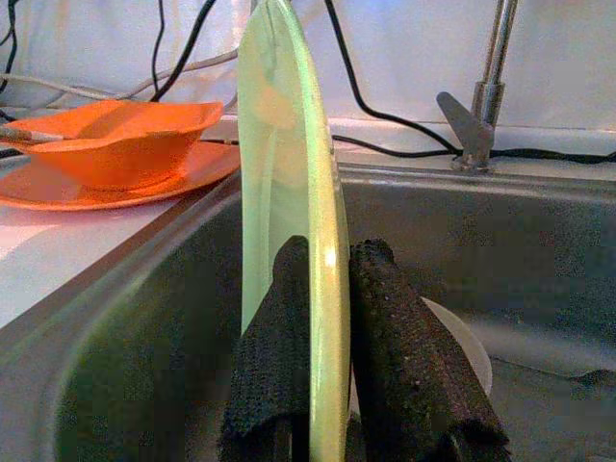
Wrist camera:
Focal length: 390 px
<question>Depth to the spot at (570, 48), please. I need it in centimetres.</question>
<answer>39.1 cm.</answer>
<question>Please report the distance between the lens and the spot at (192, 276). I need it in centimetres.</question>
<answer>29.3 cm.</answer>
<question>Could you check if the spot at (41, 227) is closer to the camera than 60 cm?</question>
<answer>Yep.</answer>
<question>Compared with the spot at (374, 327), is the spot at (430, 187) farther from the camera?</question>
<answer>Yep.</answer>
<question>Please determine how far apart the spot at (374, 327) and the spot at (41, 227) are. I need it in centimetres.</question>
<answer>31.1 cm.</answer>
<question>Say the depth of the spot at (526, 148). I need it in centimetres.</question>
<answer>43.2 cm.</answer>
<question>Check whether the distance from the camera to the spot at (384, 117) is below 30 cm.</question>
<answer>Nope.</answer>
